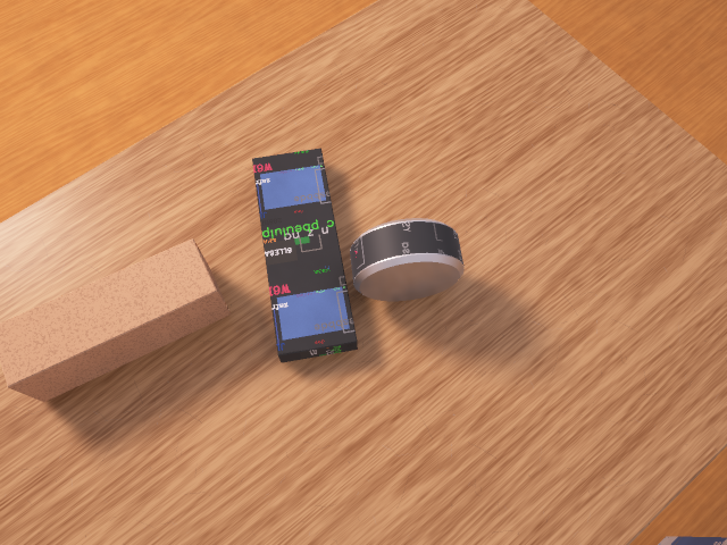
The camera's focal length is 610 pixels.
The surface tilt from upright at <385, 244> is 65 degrees.
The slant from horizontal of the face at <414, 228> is 5 degrees.
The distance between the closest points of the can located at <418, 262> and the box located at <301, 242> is 1 cm.
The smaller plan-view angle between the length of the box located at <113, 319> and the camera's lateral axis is 27 degrees.
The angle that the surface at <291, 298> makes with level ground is 0 degrees.
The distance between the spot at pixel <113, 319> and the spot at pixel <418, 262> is 22 cm.
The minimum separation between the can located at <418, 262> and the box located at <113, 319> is 10 cm.
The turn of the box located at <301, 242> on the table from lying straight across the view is 80 degrees.
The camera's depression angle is 67 degrees.
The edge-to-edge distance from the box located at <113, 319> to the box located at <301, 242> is 4 cm.
